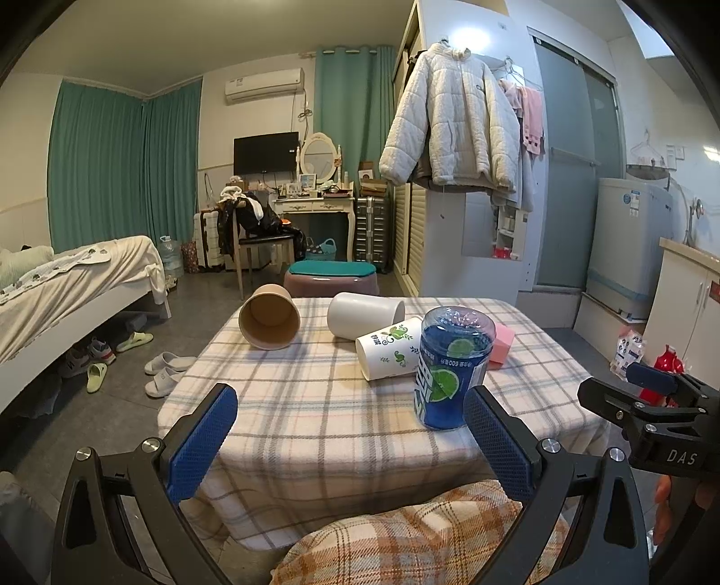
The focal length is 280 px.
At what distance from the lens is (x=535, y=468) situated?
0.054m

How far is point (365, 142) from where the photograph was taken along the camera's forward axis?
2.457 m

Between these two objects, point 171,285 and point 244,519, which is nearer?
point 244,519

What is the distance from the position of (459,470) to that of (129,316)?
6.806ft

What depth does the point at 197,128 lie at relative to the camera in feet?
7.940

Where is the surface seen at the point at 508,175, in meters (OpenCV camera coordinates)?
(0.660, -0.549, 0.915)

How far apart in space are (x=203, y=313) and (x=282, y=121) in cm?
212.6

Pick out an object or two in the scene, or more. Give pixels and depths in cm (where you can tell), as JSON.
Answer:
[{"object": "brown paper cup", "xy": [268, 322], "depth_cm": 44.4}, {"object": "white leaf-print cup", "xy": [389, 355], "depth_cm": 30.4}, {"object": "bed", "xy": [68, 297]}, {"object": "blue clear cup", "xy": [452, 368]}, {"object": "plain white cup", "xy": [364, 315], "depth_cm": 38.5}, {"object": "plaid table", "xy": [315, 404], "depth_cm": 28.9}]

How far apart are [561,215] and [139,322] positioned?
9.081ft

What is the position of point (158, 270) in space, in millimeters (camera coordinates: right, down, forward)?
(-1198, -236, 1433)

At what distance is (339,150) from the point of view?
2446mm

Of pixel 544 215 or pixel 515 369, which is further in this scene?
pixel 544 215

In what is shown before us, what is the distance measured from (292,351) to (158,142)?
12.565ft

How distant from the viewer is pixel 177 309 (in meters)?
1.778

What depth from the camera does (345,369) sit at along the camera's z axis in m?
0.352

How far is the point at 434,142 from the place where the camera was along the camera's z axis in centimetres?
95.2

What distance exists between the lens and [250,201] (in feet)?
5.792

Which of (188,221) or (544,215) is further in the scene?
(188,221)
